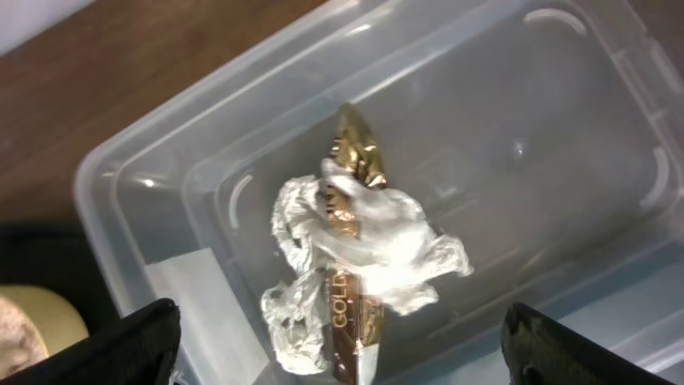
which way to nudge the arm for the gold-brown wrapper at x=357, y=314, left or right right
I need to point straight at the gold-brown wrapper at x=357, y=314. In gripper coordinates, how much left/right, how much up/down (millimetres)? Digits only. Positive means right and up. [11, -82]
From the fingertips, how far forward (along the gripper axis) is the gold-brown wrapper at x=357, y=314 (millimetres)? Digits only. 87
